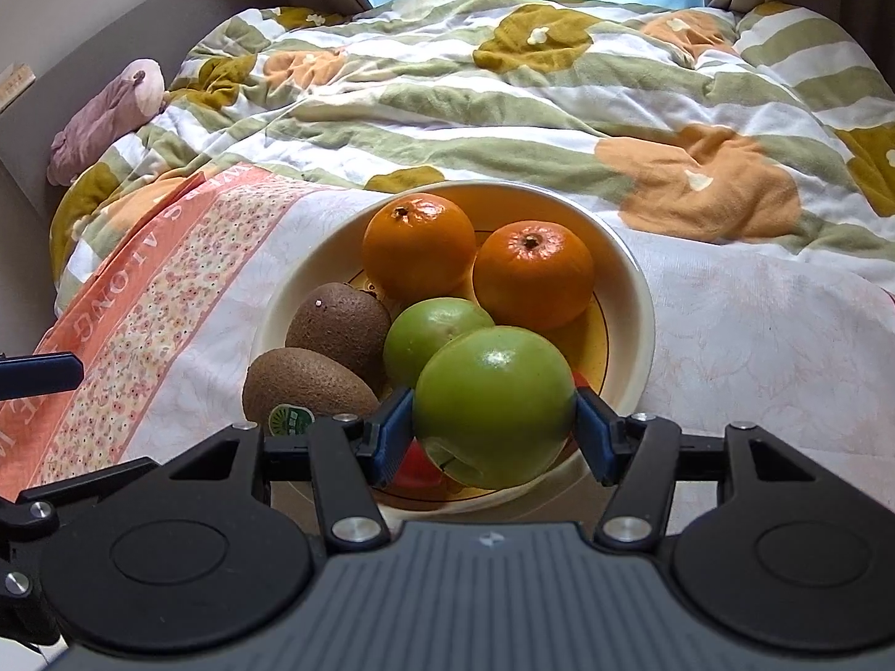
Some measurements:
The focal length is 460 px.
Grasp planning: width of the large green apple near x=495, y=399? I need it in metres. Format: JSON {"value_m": 0.045}
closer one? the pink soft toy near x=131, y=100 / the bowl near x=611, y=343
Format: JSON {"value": "bowl"}
